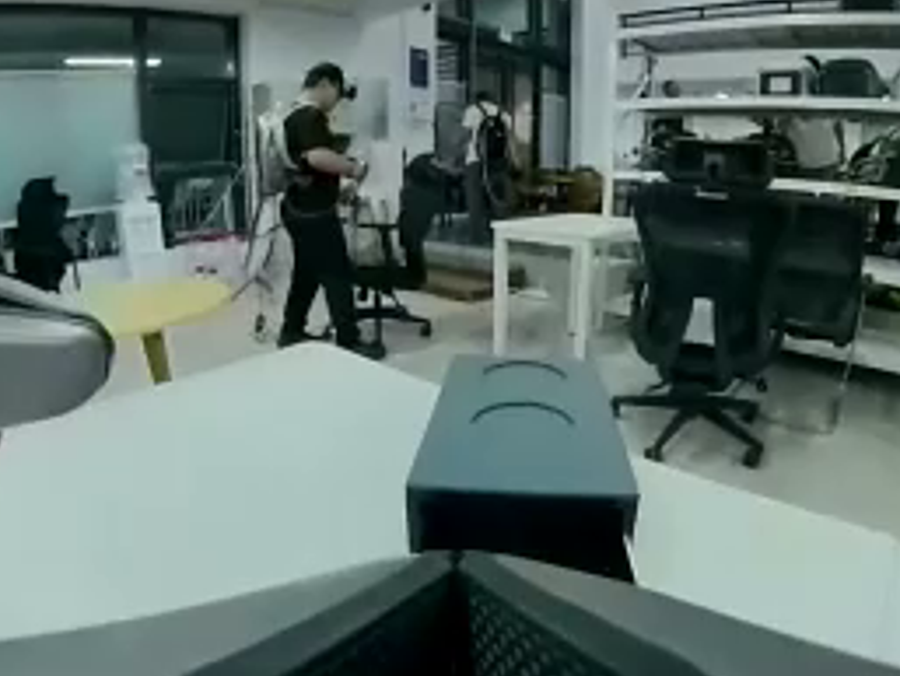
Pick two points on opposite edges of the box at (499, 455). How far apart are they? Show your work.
Real size ~ 15.2 cm
Edge pixels: (419, 445), (631, 474)
Size in the image = sqrt((631 - 419)**2 + (474 - 445)**2) = 214 px
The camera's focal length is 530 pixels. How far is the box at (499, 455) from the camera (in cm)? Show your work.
Distance from the camera = focal length * real size / size in the image = 530 * 15.2 / 214 = 37.6 cm
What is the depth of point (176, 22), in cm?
441.4
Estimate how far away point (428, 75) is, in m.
6.21
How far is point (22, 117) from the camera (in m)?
3.65
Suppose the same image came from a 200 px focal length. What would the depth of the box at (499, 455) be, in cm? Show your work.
Distance from the camera = focal length * real size / size in the image = 200 * 15.2 / 214 = 14.2 cm
